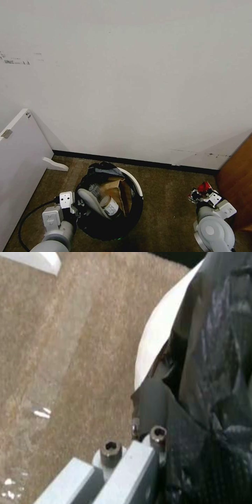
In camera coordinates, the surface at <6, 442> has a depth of 38.6 centimetres.
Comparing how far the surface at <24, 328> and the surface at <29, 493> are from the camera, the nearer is the surface at <29, 493>.
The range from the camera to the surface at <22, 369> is 42.5 centimetres.
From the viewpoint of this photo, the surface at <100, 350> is 44.1 centimetres away.
